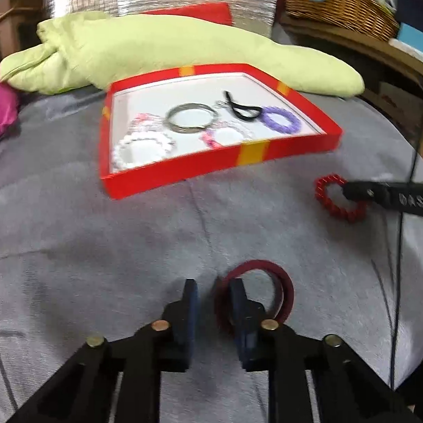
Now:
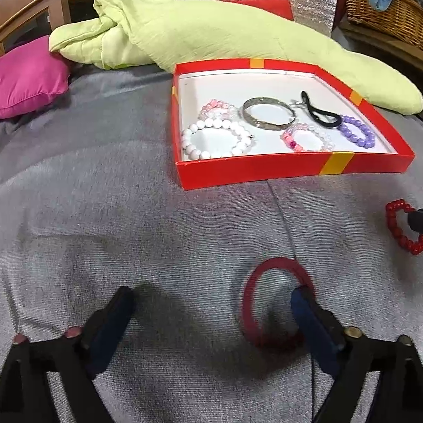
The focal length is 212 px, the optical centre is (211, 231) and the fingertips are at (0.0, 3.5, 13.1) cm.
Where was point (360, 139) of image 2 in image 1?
[283, 126]
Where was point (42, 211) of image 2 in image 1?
[1, 235]
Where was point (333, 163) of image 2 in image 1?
[249, 153]
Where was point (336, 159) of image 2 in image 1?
[251, 149]
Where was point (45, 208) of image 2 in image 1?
[3, 233]
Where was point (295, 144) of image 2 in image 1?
[212, 142]
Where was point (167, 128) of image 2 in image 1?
[100, 146]
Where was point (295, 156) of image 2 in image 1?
[208, 153]
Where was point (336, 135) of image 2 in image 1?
[258, 127]
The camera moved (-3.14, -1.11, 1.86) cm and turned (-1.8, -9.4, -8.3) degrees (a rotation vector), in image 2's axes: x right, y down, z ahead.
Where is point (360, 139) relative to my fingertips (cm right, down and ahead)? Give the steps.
In image 1: (283, 126)
Lens distortion: too large to triangulate
Estimated depth: about 17.9 cm
Right of the camera: about 16.9 cm
Down from the camera: about -10.4 cm
Offset = (right, down, depth) - fingertips = (16.9, -10.4, 17.9) - (0.0, 3.5, 13.1) = (16.9, -13.9, 4.8) cm
Would closing now pinch that exact spot? no
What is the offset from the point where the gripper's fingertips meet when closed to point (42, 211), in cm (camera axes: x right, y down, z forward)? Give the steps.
In image 1: (1, 235)
Lens distortion: too large to triangulate
Estimated depth: about 15.1 cm
Right of the camera: about -15.8 cm
Down from the camera: about -1.8 cm
Offset = (right, down, depth) - fingertips = (-15.8, -1.8, 15.1) - (0.0, 3.5, 13.1) = (-15.8, -5.3, 2.0) cm
Would closing now pinch that exact spot? no
